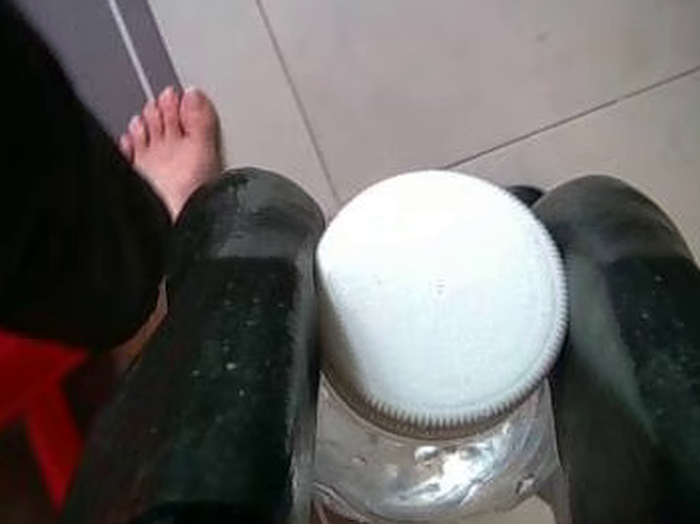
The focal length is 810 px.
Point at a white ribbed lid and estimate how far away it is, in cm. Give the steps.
Pixel: (437, 269)
Endpoints: (434, 171), (451, 431)
Size in the image = √((451 − 434)² + (431 − 171)²) = 261 px
True size ≈ 2.7 cm
Depth = focal length × true size ÷ size in the image = 810 × 2.7 ÷ 261 = 8.4 cm
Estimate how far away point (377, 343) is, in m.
0.079
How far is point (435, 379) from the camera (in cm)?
7.8
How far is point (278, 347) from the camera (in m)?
0.065
